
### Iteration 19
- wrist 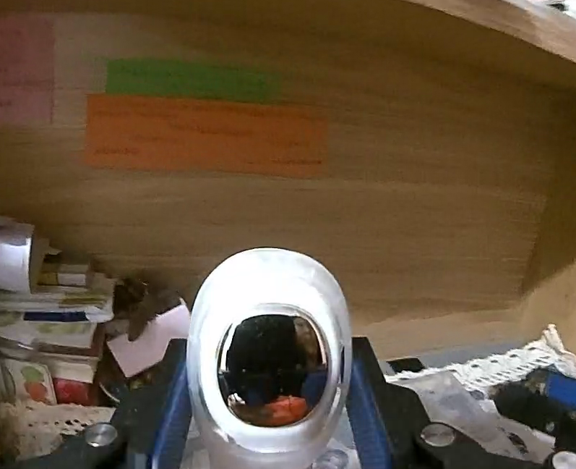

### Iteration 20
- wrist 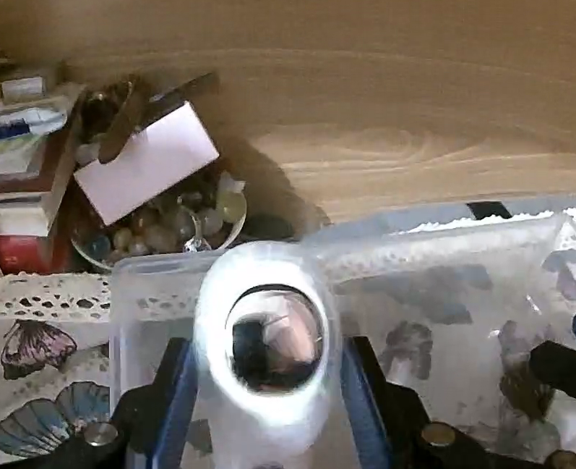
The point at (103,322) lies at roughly 0.212 m from the camera.
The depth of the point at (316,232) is 0.360 m.
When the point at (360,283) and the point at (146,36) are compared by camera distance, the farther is the point at (360,283).
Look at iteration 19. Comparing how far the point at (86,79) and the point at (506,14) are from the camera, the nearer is the point at (506,14).
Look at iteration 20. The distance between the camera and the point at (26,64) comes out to 0.220 m.
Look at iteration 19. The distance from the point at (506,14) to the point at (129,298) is 0.317 m.
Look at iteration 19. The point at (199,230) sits 0.383 m from the camera.
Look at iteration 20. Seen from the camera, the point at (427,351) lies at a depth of 0.242 m.
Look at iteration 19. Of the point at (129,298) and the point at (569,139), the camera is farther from the point at (569,139).
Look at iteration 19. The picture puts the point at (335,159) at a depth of 0.395 m.
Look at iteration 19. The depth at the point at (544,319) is 0.489 m.
